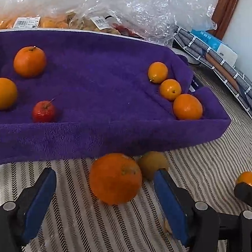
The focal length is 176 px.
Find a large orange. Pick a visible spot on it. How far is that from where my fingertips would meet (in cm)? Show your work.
Where the fingertips would meet: pixel (105, 170), depth: about 13.1 cm
Large orange: pixel (115, 178), depth: about 11.8 cm
Forward = object depth - fingertip depth = 11.8 - 13.1 = -1.3 cm
Right of the fingertips: about 0.7 cm
Down from the fingertips: about 0.3 cm
Total distance = sqrt(forward^2 + right^2 + down^2) = sqrt((-1.3)^2 + 0.7^2 + 0.3^2) = 1.5 cm
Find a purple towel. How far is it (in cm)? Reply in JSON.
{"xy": [97, 138], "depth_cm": 14.2}
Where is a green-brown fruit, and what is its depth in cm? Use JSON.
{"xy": [152, 163], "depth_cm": 14.5}
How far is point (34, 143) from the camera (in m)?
0.127
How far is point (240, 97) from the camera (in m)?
0.311
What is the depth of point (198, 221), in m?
0.062
